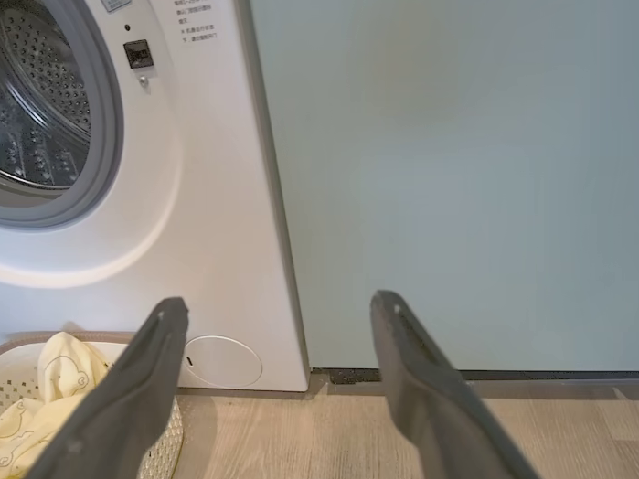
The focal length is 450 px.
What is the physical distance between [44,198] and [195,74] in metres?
0.264

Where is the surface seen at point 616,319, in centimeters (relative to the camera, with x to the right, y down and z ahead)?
(31.5, 8.6, 49.7)

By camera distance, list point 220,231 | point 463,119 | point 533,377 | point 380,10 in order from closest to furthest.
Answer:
point 380,10, point 463,119, point 220,231, point 533,377

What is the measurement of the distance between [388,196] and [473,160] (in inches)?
3.06

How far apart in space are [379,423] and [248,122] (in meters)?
0.433

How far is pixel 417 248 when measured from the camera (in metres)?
0.454

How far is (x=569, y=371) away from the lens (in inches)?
21.83

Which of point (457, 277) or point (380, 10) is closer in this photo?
point (380, 10)

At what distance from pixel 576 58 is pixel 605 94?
0.133 ft

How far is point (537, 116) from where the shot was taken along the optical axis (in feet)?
1.224

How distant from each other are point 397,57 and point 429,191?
0.123 meters

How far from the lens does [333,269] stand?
0.476 meters

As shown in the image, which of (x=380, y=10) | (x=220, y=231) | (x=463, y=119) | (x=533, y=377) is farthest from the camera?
(x=533, y=377)

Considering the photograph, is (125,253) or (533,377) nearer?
(125,253)

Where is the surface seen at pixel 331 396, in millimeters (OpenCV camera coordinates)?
(14, 225, 638)

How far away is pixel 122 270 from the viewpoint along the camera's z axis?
50.2 cm

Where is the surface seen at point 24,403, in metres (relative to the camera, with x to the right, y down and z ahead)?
(-0.393, 0.219, 0.548)

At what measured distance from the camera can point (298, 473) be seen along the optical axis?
544mm

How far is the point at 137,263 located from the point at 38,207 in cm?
13.1

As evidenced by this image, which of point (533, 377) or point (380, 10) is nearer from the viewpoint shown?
point (380, 10)

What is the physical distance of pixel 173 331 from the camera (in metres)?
0.087

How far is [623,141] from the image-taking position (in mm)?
383

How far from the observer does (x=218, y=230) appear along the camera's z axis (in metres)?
0.456
